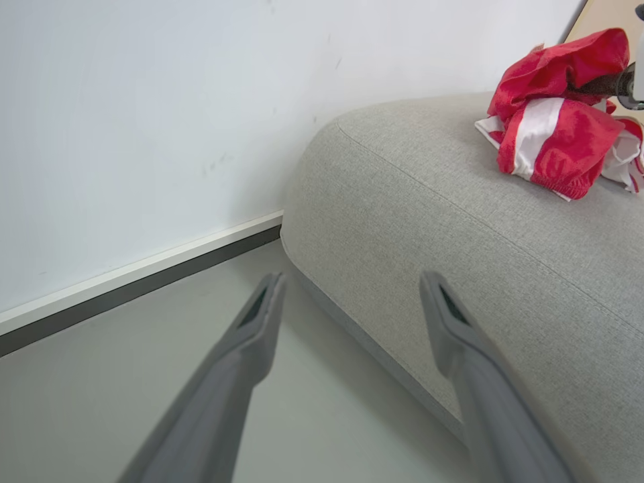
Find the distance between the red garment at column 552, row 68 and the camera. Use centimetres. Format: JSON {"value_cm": 34.1}
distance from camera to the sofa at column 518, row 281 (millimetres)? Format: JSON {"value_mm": 301}
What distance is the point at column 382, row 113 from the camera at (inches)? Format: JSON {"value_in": 17.5}
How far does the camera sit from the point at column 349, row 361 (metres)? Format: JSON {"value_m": 0.539}
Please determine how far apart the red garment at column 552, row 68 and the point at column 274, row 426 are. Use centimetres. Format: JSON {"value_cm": 55.4}
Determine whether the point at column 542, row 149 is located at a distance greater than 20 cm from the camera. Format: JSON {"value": true}
